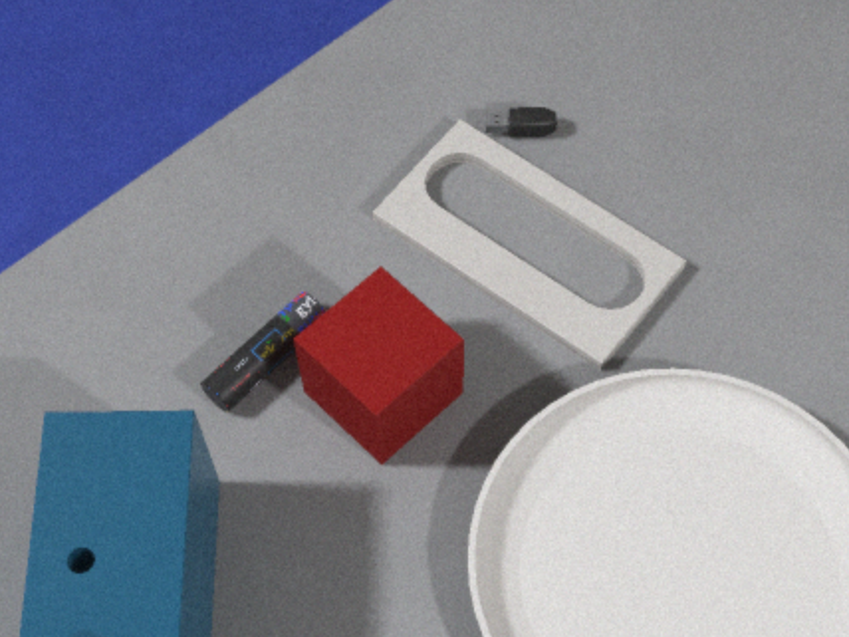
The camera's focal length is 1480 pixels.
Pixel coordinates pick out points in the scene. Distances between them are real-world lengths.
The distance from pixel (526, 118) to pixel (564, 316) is 4.4 in.
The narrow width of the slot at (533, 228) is 1.4 in.
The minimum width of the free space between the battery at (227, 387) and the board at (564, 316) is 2.2 in.
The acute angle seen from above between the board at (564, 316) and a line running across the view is 38°.
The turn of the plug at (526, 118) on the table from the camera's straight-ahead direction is 90°.
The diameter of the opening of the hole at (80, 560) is 0.4 in.
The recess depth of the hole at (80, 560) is 0.7 in.
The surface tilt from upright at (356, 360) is 90°.
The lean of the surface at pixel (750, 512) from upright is 90°.
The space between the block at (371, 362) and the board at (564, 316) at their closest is 1.6 in.
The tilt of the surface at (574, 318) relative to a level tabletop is 0°.
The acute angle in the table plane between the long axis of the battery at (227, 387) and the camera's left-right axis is 47°.
